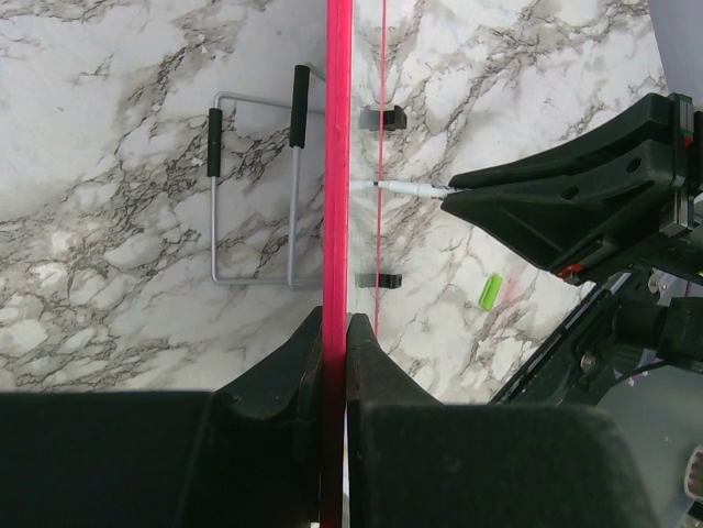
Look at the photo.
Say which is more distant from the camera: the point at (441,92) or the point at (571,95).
point at (571,95)

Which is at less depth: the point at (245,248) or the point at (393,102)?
point at (245,248)

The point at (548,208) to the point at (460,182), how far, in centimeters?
5.8

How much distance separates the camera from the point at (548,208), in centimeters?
24.6

